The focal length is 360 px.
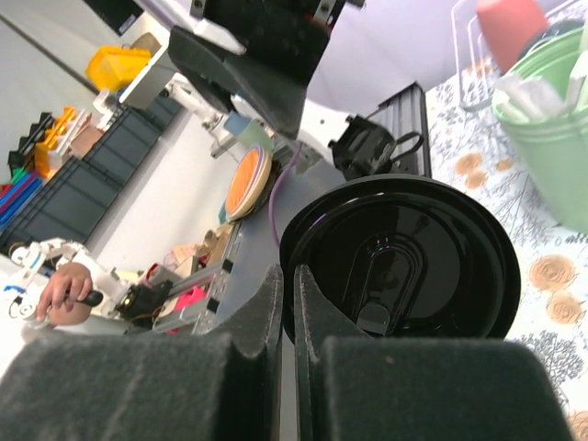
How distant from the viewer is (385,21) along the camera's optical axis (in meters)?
0.675

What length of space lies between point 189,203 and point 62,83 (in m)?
1.110

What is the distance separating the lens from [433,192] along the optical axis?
0.410ft

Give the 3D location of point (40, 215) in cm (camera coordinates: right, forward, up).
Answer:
(-132.6, 186.8, 4.8)

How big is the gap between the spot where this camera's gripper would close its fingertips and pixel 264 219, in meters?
0.766

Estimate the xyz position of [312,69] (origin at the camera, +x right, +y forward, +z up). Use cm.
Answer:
(1.3, 25.4, 11.0)

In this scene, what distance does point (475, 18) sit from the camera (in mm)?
644

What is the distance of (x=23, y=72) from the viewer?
215.5 cm

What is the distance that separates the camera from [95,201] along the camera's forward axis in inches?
81.89

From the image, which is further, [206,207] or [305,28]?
[206,207]

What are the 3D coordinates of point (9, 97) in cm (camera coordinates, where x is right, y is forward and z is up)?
(-164.2, 205.9, 73.1)

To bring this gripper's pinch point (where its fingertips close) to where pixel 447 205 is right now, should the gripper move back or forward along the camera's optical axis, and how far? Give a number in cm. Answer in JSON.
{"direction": "back", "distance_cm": 2.3}

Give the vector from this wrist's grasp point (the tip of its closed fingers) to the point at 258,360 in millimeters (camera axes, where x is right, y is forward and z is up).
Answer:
(-3, -106, 3)

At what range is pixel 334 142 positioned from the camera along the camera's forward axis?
0.509m

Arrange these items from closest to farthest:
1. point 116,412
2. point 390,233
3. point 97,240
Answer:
1. point 116,412
2. point 390,233
3. point 97,240

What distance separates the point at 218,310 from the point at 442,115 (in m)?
0.599

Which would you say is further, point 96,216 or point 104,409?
point 96,216

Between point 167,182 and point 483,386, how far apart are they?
2.724 m

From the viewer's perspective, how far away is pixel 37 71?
221.4 cm

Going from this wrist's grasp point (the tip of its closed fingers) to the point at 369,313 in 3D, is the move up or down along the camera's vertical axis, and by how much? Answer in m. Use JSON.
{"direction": "down", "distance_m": 0.020}

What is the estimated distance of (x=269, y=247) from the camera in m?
0.802

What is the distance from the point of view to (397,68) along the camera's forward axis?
2.424 ft

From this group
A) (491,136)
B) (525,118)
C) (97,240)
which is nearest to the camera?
(525,118)

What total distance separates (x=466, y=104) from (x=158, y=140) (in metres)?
2.435

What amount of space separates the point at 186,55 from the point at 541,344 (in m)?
0.381

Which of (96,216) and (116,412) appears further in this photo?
(96,216)

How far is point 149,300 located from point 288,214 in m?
0.453
